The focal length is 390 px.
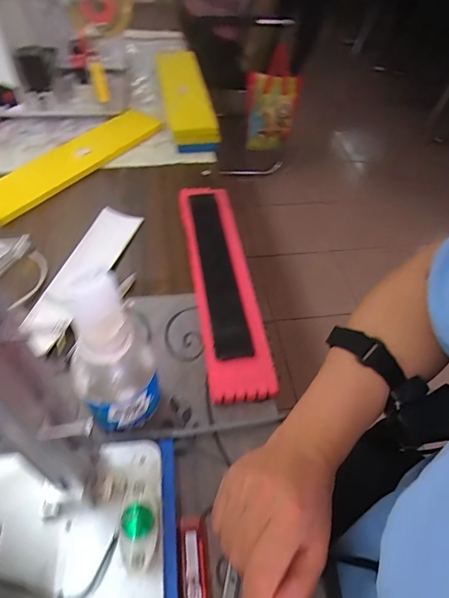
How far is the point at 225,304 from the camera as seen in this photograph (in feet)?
1.476

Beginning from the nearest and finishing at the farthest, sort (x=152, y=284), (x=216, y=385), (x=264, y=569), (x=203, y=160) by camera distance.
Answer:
(x=264, y=569)
(x=216, y=385)
(x=152, y=284)
(x=203, y=160)

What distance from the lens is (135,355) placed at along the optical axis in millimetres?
314

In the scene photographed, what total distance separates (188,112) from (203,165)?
0.229 m

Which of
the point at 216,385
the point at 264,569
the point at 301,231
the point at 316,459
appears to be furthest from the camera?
the point at 301,231

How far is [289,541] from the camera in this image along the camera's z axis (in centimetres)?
25.2

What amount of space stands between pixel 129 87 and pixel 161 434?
775 mm

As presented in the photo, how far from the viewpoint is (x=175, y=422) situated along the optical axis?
378 mm

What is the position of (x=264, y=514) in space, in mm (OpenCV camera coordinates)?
(26, 143, 260)

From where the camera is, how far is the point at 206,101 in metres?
0.773

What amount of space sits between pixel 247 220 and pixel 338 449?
4.767 ft

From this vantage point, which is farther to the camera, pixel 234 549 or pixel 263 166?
pixel 263 166

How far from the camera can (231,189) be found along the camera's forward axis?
1665 millimetres

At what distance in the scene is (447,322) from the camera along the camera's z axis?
0.318 meters

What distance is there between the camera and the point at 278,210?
1597 mm

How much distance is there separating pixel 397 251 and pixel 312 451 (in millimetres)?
1299

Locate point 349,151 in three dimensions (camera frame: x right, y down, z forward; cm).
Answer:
(57.1, -67.2, 178.2)

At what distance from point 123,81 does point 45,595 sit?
2.996 ft

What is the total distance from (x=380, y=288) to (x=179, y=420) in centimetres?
24.3

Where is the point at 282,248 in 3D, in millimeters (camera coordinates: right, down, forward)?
(259, -225, 1737)

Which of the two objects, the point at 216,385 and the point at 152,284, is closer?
the point at 216,385

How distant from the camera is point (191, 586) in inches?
11.36

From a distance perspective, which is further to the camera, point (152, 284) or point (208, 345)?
point (152, 284)
